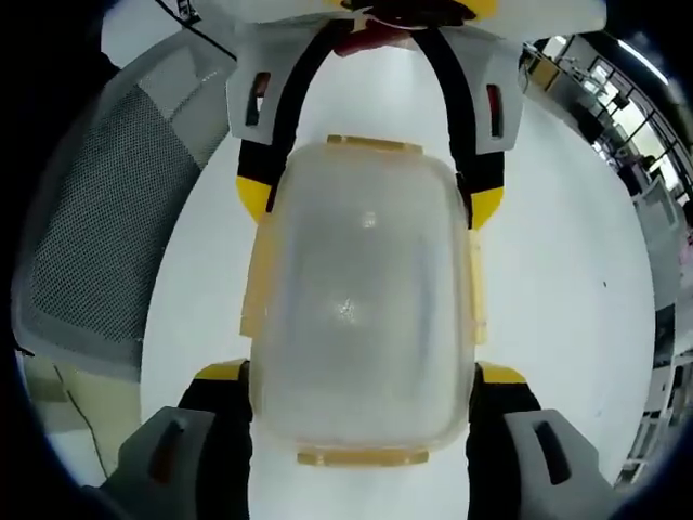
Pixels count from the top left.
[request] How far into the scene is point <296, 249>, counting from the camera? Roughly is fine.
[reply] approximately 129 millimeters
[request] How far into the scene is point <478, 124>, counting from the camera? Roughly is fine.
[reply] approximately 67 millimeters
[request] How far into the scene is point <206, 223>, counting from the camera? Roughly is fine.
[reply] approximately 184 millimeters
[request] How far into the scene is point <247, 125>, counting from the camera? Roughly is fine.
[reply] approximately 75 millimeters
